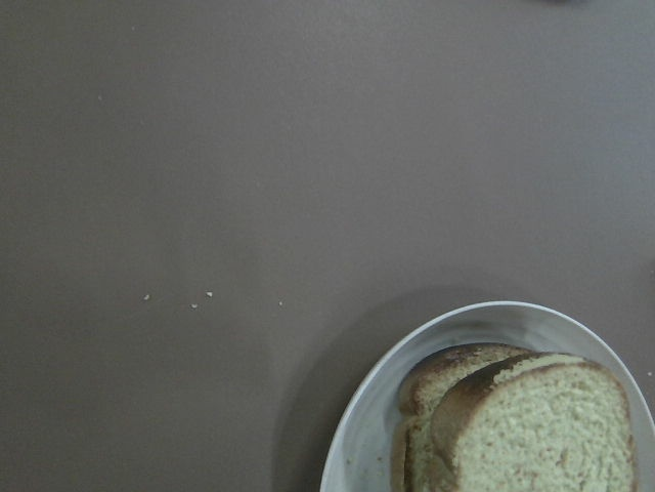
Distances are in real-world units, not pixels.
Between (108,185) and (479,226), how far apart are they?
0.611 feet

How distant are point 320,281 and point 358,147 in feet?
0.235

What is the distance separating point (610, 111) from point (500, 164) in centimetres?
9.0

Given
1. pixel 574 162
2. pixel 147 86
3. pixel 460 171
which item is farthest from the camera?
pixel 574 162

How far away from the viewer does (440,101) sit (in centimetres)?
26.0

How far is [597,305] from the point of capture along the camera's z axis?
0.898ft

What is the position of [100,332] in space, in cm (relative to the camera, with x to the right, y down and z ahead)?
(-9.7, 3.6, 20.3)

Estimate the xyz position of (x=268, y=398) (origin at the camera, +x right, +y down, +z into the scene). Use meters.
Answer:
(-0.027, 0.069, 0.218)

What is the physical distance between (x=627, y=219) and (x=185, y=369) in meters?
0.266

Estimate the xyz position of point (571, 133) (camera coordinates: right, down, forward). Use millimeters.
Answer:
(145, -68, 282)

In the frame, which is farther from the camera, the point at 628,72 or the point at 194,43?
the point at 628,72

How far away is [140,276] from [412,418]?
0.137m

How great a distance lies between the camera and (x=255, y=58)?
0.767 ft

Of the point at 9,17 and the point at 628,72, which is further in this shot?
the point at 628,72

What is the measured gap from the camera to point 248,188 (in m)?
0.226

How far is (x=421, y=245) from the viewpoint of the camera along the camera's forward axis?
247mm

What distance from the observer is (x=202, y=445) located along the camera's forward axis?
209mm

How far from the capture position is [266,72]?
235mm

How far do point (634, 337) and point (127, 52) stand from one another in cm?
31.3

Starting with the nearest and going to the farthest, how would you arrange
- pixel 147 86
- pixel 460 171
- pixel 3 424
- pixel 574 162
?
1. pixel 3 424
2. pixel 147 86
3. pixel 460 171
4. pixel 574 162

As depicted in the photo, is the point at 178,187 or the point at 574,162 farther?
the point at 574,162

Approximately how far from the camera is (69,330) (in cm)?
19.9

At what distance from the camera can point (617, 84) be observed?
0.296m
